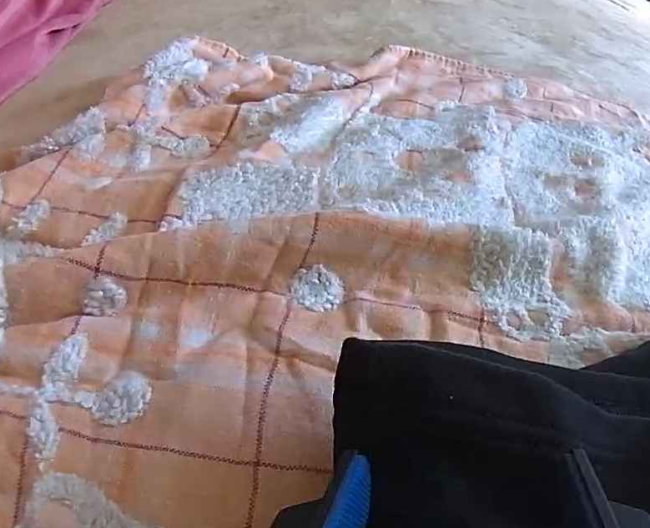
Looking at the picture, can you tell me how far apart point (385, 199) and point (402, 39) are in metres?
0.309

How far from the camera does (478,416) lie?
0.404 ft

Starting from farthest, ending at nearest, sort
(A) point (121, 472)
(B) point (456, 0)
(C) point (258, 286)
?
(B) point (456, 0), (C) point (258, 286), (A) point (121, 472)

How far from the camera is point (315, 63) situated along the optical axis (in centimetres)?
40.9

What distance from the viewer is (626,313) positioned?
0.213m

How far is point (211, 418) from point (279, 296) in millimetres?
58

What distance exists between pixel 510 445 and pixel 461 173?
7.30 inches

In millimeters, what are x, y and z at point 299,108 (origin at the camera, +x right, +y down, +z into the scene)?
(-18, -94, 304)

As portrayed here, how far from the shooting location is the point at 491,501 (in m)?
0.114

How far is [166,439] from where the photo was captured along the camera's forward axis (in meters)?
0.151

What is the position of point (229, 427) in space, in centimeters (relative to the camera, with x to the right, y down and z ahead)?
(-3.2, 5.0, 15.7)

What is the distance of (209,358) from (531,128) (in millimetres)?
283

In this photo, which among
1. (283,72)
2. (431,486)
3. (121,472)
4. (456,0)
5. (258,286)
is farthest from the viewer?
(456,0)

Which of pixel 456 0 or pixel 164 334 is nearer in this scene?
pixel 164 334

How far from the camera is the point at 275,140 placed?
0.907ft

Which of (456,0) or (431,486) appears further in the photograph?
(456,0)

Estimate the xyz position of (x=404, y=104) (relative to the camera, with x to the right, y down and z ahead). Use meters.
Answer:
(0.050, -0.110, 0.340)

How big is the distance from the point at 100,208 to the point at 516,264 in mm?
199

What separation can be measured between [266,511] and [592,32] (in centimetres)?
84.2

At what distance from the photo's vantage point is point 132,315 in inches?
7.26

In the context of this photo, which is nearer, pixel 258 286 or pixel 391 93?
pixel 258 286

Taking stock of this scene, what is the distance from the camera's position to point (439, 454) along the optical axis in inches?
4.81

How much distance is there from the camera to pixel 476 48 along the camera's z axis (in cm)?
49.9
